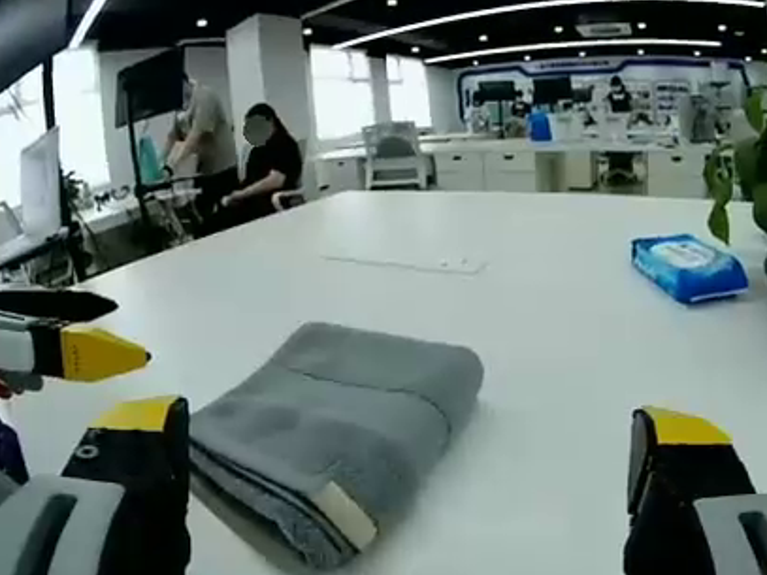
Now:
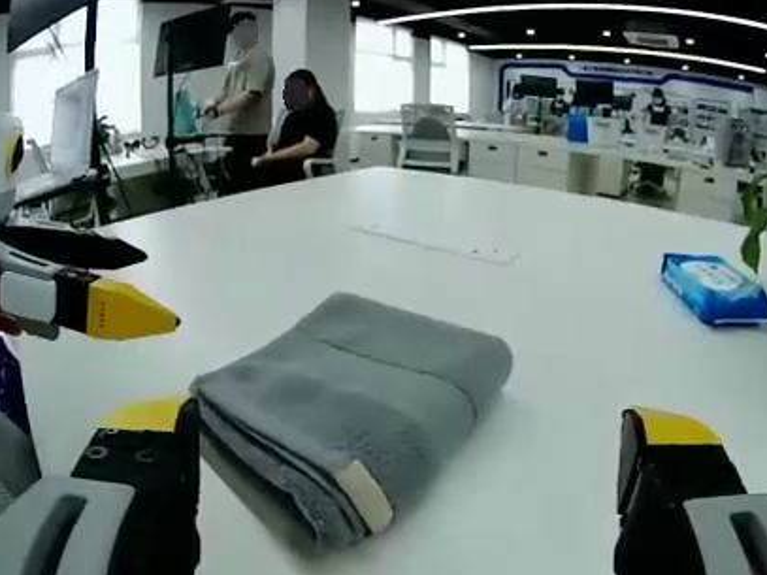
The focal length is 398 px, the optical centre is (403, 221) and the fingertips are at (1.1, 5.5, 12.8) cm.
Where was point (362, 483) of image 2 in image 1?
[340, 503]
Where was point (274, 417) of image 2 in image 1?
[254, 449]
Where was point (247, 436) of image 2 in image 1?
[231, 470]
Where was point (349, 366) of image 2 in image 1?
[323, 393]
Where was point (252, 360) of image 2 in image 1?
[231, 397]
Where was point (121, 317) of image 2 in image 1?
[94, 358]
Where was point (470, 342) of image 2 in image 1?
[440, 355]
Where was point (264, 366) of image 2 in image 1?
[243, 401]
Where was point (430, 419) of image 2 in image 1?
[405, 435]
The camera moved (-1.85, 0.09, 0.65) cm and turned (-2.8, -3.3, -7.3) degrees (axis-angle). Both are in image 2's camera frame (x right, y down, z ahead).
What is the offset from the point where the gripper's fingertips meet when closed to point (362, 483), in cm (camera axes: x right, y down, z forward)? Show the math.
In image 1: (340, 503)
Lens distortion: too large to triangulate
Depth by eye ≈ 15.8 cm
Right of the camera ≈ -1.9 cm
Down from the camera ≈ 12.4 cm
Offset = (right, down, depth) − fingertips = (-1.9, 12.4, 15.8) − (1.1, 5.5, 12.8) = (-3.0, 6.9, 3.0) cm
Would closing now pinch that exact spot? no
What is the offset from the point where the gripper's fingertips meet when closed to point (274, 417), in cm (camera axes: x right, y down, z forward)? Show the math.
In image 1: (254, 449)
Lens distortion: too large to triangulate
Depth by eye ≈ 19.8 cm
Right of the camera ≈ -7.3 cm
Down from the camera ≈ 11.1 cm
Offset = (right, down, depth) − fingertips = (-7.3, 11.1, 19.8) − (1.1, 5.5, 12.8) = (-8.4, 5.6, 7.0) cm
Would closing now pinch that exact spot? no
